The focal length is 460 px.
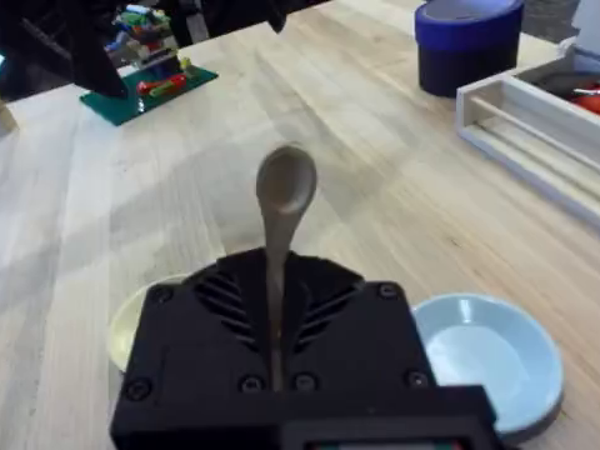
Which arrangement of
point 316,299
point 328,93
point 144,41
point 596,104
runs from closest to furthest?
point 316,299
point 596,104
point 328,93
point 144,41

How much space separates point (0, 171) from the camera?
0.534 m

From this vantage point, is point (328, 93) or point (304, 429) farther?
point (328, 93)

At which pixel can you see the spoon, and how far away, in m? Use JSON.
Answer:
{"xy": [285, 201], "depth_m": 0.171}

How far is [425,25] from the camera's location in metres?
0.434

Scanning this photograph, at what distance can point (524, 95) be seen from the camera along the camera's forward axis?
365 mm

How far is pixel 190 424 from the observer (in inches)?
3.70

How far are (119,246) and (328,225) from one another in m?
0.175

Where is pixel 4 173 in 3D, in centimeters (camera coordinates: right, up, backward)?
(-35.6, 6.3, -52.8)

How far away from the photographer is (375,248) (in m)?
0.319

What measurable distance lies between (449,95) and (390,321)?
1.242 ft

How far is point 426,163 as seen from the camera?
0.384 m

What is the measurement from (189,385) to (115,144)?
48.3 cm

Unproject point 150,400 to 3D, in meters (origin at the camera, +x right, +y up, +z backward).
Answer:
(-0.035, -0.041, -0.105)

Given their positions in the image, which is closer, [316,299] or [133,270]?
[316,299]

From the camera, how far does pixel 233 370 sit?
114 mm

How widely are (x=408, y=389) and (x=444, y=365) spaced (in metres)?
0.149

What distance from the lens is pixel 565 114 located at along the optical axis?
0.332 m
